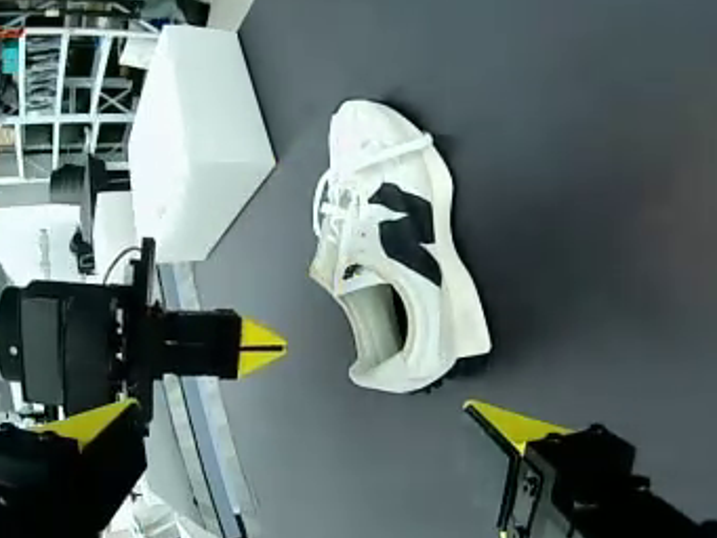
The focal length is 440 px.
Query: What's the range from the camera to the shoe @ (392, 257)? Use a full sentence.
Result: Seen from the camera, the shoe @ (392, 257) lies at a depth of 35.6 centimetres.
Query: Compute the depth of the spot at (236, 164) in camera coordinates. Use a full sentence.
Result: From where the picture was taken, the spot at (236, 164) is about 60.1 centimetres away.
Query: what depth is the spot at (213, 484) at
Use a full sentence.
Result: Measured from the camera, the spot at (213, 484) is 116.8 centimetres away.
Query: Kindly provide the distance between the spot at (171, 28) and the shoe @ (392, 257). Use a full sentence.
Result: As the crow flies, the spot at (171, 28) to the shoe @ (392, 257) is 58.7 centimetres.
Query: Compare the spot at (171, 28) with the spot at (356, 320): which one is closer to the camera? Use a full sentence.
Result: Between the spot at (171, 28) and the spot at (356, 320), the one closer to the camera is the spot at (356, 320).
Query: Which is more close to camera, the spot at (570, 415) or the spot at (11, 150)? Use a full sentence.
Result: The spot at (570, 415) and the spot at (11, 150) differ in depth, and the closer of them is the spot at (570, 415).
